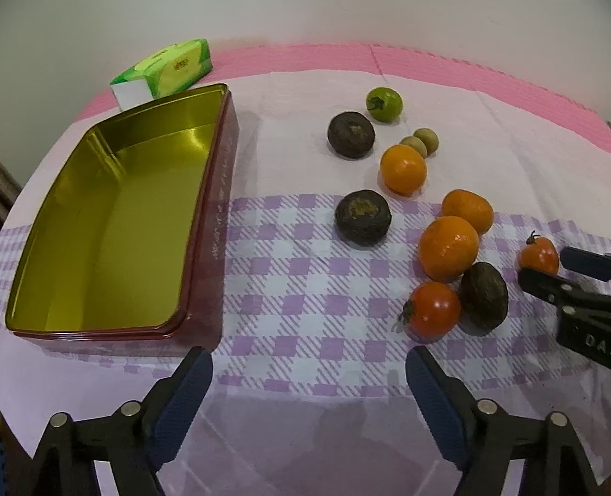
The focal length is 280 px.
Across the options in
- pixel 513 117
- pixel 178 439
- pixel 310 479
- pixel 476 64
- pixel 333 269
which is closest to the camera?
pixel 178 439

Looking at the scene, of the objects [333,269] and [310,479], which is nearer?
[310,479]

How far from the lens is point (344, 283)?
0.550 feet

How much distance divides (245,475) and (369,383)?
85 millimetres

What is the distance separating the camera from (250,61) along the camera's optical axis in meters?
0.382

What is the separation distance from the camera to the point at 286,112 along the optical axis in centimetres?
27.5

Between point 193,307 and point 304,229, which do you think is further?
point 304,229

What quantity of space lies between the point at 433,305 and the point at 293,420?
3.72 inches

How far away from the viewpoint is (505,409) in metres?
0.118

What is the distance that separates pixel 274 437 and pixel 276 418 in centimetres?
1.1

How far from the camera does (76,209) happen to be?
217 millimetres

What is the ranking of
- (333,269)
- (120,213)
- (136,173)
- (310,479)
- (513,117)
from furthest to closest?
(513,117), (136,173), (120,213), (333,269), (310,479)

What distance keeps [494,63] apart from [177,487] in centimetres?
72.7

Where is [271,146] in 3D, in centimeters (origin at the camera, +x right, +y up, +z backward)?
(-3.1, 9.2, -24.3)

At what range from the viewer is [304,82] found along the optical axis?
0.316 m

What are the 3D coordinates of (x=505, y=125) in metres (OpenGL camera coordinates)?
(0.252, 0.164, -0.270)

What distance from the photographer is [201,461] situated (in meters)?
0.114

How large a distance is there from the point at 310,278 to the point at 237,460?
115mm

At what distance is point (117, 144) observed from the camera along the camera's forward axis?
0.260 m

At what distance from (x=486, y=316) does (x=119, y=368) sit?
228 mm

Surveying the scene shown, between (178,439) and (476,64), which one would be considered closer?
(178,439)

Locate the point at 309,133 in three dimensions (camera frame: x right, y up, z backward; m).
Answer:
(0.004, 0.107, -0.250)

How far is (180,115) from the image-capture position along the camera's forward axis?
25.3 centimetres
